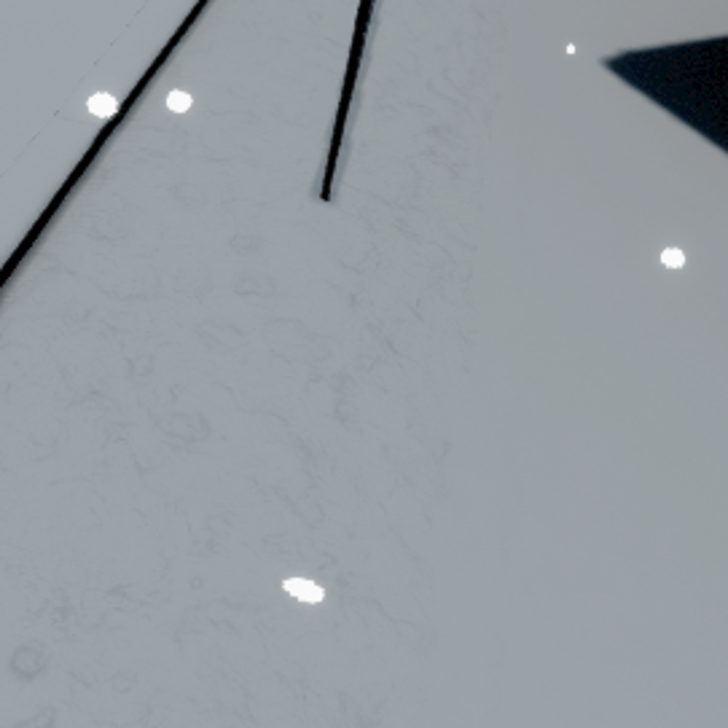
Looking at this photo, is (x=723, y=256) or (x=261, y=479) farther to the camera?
(x=723, y=256)

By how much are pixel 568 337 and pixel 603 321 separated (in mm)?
298

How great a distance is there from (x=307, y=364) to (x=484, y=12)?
507 cm

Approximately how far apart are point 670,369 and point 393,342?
65.0 inches

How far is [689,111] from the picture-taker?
7.63m

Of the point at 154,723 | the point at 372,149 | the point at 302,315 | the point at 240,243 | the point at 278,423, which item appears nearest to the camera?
the point at 154,723

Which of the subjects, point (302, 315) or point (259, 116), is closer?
point (302, 315)

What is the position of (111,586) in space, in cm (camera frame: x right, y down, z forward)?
(-106, 92, 346)

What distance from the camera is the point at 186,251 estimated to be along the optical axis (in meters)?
4.98

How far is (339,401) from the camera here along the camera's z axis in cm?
442

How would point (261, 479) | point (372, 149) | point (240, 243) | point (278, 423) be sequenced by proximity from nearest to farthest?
point (261, 479), point (278, 423), point (240, 243), point (372, 149)

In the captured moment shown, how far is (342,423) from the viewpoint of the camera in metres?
4.35

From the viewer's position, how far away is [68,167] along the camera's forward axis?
16.5 feet

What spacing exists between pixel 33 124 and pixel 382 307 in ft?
8.49

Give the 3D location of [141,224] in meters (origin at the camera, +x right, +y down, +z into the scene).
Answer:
(-1.38, -0.86, 5.06)

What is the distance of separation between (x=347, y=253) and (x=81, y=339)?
1723 mm

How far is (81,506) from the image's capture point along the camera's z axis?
3671 mm

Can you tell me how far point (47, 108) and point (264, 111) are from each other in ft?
5.19

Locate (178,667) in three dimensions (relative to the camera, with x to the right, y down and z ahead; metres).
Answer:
(-0.74, 1.17, 3.30)

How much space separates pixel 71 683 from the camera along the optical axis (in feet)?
10.4

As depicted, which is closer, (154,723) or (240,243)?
(154,723)

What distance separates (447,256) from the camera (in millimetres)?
5515

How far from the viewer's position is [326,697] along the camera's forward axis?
134 inches
